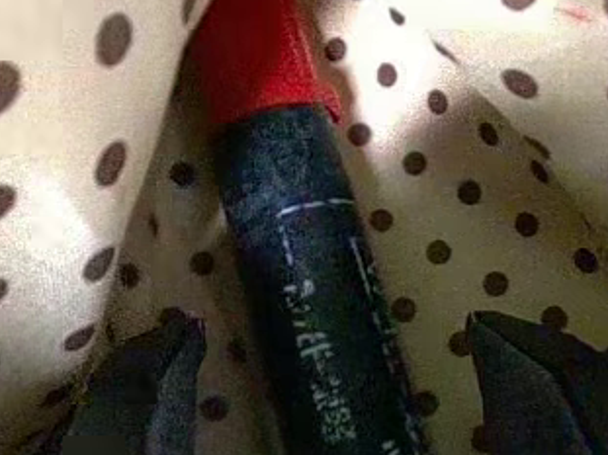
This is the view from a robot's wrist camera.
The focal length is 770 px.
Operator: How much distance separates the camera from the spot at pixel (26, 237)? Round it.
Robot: 7cm
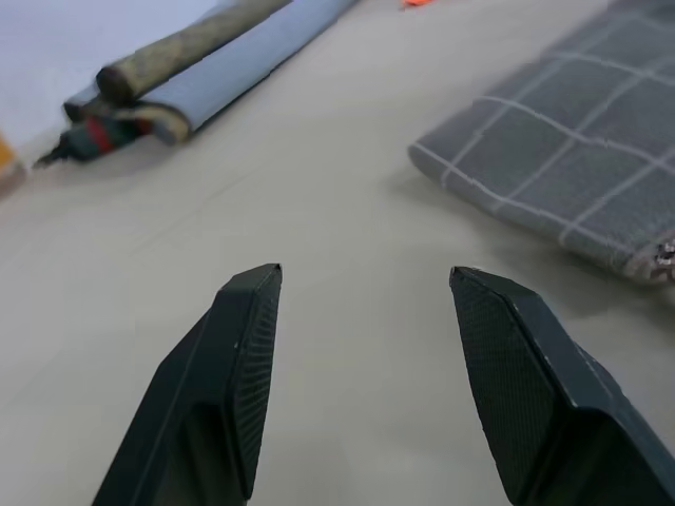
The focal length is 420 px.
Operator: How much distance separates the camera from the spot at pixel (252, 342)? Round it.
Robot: 7cm
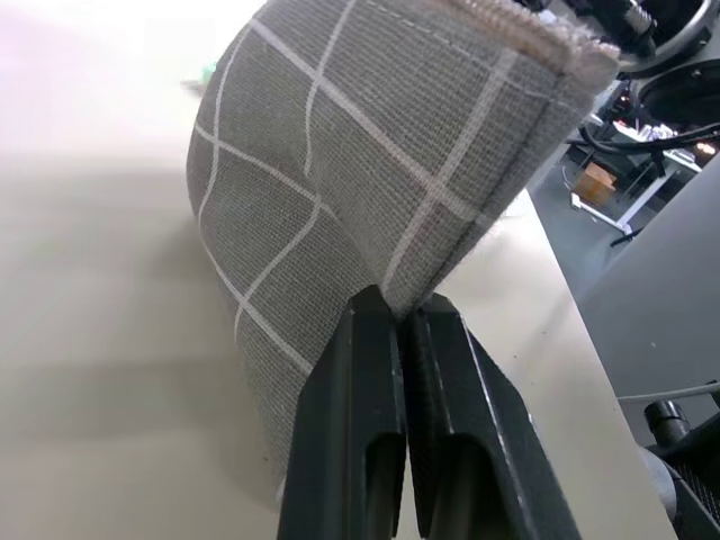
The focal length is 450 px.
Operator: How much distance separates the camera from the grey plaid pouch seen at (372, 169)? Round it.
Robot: 8cm
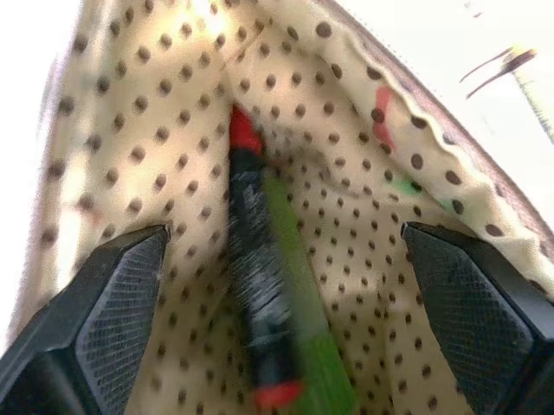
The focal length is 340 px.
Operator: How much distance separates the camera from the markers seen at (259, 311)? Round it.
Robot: 11cm
